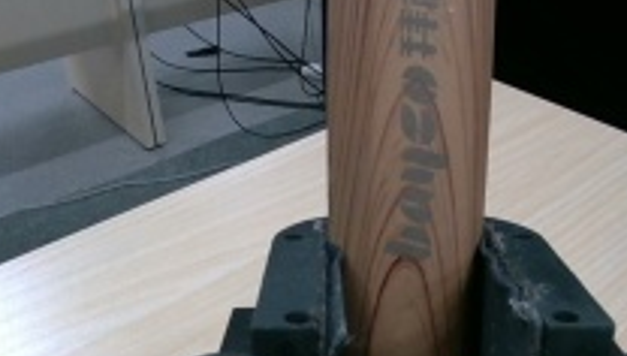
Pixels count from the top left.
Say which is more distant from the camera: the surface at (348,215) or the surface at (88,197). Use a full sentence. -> Checking the surface at (348,215) against the surface at (88,197), the farther from the camera turns out to be the surface at (88,197).
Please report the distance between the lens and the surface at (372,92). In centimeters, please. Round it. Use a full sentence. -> Measured from the camera, the surface at (372,92) is 9 cm away.
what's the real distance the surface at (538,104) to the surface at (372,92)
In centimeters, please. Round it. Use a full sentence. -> The distance from the surface at (538,104) to the surface at (372,92) is 66 cm.
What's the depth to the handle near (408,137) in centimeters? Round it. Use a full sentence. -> From the viewpoint of this photo, the handle near (408,137) is 9 cm away.
